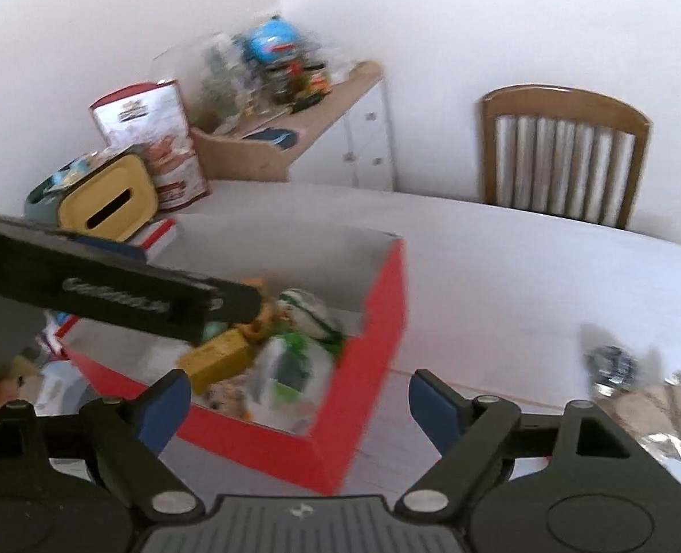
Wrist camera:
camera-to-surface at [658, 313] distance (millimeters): 390
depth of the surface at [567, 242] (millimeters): 502
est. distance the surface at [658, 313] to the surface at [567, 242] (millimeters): 157
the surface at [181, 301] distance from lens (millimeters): 139
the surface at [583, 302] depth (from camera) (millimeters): 425
